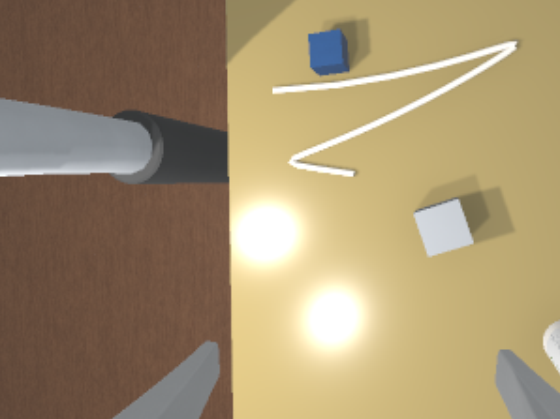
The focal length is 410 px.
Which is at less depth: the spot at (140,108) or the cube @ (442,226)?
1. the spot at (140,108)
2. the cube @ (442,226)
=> 2.
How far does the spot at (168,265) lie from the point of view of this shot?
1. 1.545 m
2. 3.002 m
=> 1.
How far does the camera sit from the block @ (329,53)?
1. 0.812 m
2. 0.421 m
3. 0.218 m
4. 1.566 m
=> 2.
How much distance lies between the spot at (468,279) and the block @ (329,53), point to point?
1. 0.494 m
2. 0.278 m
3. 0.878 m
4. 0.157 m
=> 2.
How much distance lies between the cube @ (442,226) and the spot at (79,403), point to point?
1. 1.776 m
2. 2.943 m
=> 1.
